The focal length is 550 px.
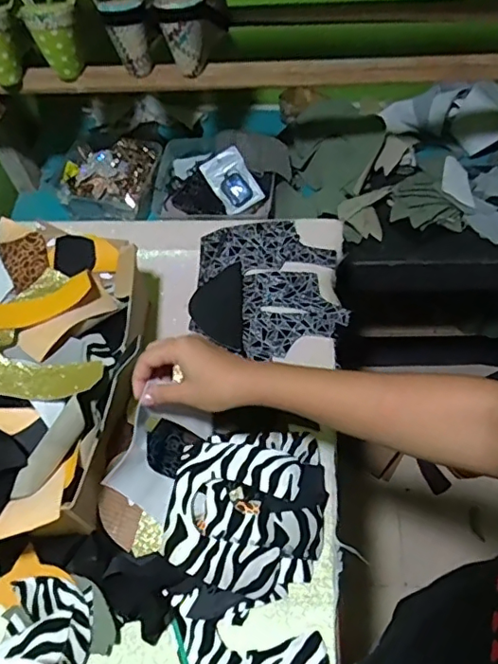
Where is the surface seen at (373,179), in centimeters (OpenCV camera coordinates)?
(22.2, -26.6, 99.3)

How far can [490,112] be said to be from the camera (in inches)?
38.29

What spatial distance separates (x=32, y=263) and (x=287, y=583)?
1.491 feet

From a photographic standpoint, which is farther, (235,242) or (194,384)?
(235,242)

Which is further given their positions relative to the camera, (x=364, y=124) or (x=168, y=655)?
(x=364, y=124)

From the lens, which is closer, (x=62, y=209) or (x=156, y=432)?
(x=156, y=432)

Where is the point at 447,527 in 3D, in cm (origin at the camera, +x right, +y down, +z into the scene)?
(47.7, 46.8, 123.9)

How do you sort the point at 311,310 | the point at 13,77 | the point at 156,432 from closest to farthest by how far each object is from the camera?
the point at 156,432 → the point at 311,310 → the point at 13,77

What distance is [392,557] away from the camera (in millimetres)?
1218

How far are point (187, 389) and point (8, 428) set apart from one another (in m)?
0.19

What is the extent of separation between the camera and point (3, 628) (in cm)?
52.2

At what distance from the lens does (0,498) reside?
48.2cm

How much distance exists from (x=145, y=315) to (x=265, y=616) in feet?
1.34

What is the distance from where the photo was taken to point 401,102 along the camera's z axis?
1.08 m

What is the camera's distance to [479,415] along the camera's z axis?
382 millimetres

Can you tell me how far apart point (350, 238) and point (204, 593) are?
618mm

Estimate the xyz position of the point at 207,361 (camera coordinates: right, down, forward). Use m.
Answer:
(-0.036, 0.027, 0.486)

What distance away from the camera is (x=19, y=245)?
0.66 meters

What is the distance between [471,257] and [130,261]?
1.816ft

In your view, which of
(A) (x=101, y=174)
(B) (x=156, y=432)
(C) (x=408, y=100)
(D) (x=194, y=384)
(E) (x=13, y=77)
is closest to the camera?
(D) (x=194, y=384)

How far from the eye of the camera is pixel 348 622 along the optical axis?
125.3 centimetres

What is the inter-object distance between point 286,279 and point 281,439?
9.20 inches

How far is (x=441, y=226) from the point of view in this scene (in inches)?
36.51
